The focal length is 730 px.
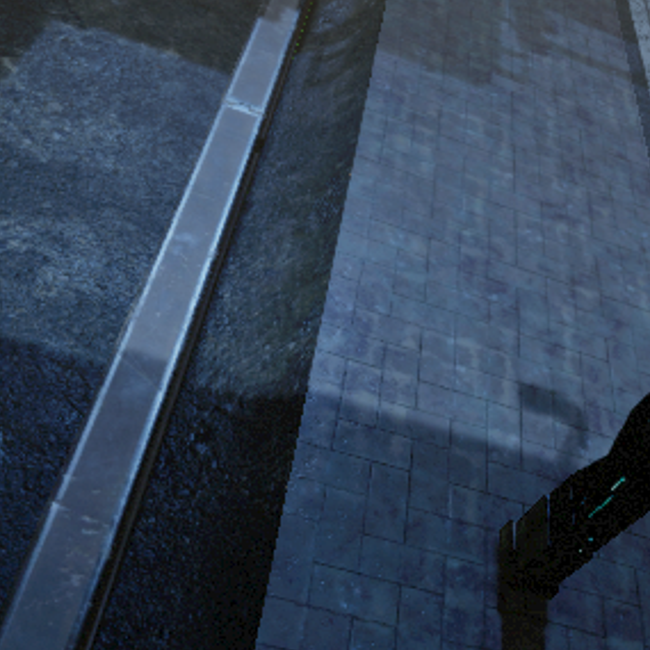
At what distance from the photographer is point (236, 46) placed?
13.8m

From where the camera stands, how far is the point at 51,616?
569 centimetres

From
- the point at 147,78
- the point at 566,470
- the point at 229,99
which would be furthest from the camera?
the point at 147,78

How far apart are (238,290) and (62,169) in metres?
3.04

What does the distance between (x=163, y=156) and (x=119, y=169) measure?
75 cm

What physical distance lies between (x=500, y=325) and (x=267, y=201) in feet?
12.9

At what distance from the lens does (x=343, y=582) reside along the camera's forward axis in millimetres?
6183

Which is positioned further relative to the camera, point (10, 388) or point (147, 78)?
point (147, 78)

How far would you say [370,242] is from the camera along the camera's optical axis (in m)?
9.47

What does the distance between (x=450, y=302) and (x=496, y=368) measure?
3.49ft

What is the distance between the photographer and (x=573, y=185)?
11.8 meters

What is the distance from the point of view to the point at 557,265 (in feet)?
33.7

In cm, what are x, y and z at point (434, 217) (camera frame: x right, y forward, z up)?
(149, 1021, 136)

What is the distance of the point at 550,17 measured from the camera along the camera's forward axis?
1587cm

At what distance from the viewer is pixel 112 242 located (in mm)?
9784

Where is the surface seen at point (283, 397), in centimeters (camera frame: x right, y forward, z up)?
(-44, 790, -83)

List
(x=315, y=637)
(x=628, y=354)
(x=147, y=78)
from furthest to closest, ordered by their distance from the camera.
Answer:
(x=147, y=78), (x=628, y=354), (x=315, y=637)

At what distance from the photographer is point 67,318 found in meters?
8.75

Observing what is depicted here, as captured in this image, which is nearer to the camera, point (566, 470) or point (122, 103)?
point (566, 470)

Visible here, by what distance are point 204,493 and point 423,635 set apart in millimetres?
2670

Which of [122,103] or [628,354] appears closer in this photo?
[628,354]

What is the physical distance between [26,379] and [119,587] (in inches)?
104

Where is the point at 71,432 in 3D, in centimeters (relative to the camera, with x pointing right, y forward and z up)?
(-269, 773, -118)
